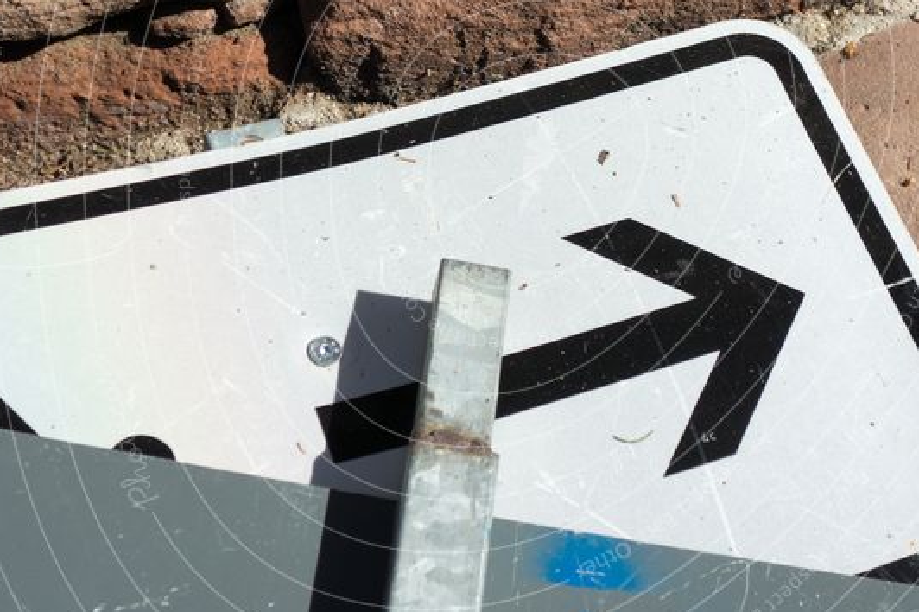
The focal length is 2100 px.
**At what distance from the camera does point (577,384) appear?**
1085 mm

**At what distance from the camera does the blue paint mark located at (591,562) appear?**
1058 mm

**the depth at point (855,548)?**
1088 mm

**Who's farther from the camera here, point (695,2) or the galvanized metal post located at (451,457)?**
point (695,2)

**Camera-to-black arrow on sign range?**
1093 mm

